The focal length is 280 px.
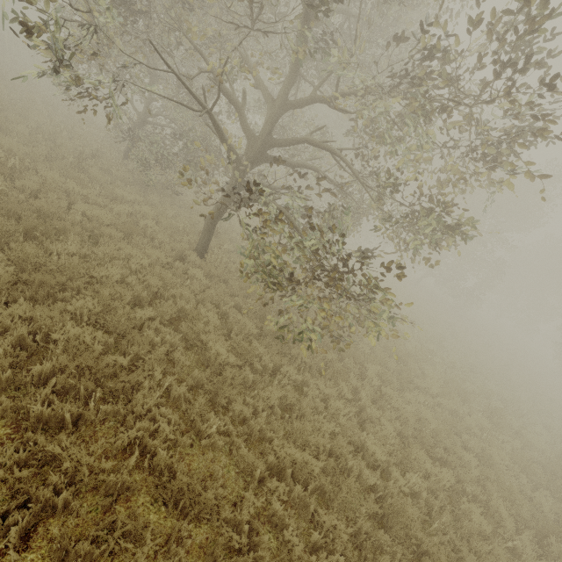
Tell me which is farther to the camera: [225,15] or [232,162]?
[225,15]

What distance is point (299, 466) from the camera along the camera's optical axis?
4.57 meters

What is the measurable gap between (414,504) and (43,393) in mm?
6514

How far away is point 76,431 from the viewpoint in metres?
3.44

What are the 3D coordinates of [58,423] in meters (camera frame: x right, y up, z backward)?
(-2.89, -1.85, -3.65)

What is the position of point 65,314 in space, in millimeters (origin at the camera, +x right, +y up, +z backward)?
(-3548, -556, -4625)

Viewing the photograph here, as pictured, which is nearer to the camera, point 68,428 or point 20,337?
point 68,428

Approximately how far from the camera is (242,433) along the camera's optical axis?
4855 mm

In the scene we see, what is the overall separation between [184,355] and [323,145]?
6.20m

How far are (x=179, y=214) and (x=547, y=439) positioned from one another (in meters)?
17.6

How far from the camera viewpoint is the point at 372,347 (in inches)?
432

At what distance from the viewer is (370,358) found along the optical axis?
9.05m

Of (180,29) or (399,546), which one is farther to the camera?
(180,29)

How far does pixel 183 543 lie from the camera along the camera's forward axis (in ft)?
10.5

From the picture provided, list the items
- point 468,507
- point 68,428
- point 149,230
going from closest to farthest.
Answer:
1. point 68,428
2. point 468,507
3. point 149,230

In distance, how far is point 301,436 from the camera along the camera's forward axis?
5.09 metres

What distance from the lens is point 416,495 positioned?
18.4 ft

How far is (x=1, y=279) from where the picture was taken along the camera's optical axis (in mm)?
4453

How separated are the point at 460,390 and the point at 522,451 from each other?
7.59 feet

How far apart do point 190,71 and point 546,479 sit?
2189 cm

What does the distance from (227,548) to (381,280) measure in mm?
4619

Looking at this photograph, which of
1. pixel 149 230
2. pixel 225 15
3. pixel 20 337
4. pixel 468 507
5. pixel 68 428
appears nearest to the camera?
pixel 68 428

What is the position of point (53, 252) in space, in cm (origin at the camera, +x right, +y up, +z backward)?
(-497, 62, -613)
